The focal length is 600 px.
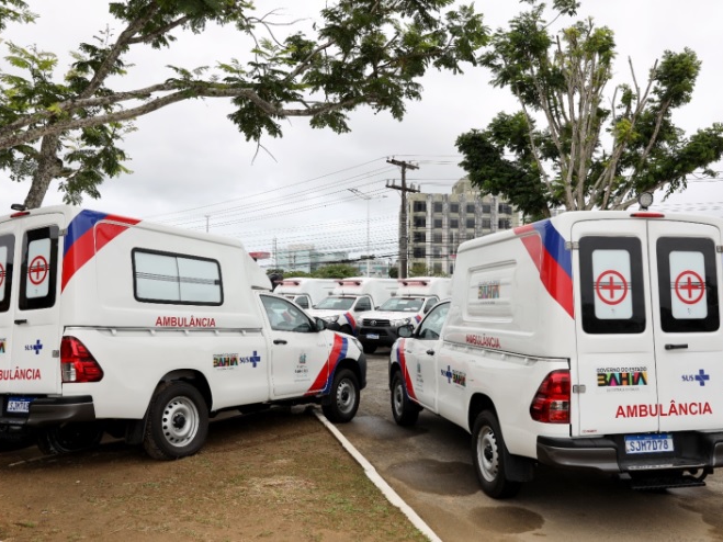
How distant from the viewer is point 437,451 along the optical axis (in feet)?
22.8

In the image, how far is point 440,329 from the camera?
288 inches

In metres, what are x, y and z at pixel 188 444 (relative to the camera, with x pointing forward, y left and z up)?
(6.35, 1.82, -1.83)

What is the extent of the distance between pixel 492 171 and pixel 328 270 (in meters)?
54.9

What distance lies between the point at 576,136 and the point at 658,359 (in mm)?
11853

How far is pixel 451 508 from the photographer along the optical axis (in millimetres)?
5000

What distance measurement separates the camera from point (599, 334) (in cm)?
453

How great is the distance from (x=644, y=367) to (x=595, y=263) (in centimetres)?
86

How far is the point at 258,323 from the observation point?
7470mm

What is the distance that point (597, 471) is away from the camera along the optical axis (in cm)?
432

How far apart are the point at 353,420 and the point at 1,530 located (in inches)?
203

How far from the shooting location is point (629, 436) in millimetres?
4472

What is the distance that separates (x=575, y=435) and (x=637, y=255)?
145 cm

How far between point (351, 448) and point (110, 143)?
247 inches

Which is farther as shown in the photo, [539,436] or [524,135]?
[524,135]

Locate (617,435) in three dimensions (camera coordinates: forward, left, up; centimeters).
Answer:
(446, -188, -121)

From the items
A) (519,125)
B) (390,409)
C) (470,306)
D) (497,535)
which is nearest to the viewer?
(497,535)

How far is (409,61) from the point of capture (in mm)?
7324

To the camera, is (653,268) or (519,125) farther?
(519,125)

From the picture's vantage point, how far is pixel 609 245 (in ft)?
15.2

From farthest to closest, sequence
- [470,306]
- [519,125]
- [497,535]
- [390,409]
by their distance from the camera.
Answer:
[519,125] > [390,409] > [470,306] > [497,535]

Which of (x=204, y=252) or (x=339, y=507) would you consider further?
(x=204, y=252)

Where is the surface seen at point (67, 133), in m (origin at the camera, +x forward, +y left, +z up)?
(9.13, 4.45, 2.08)
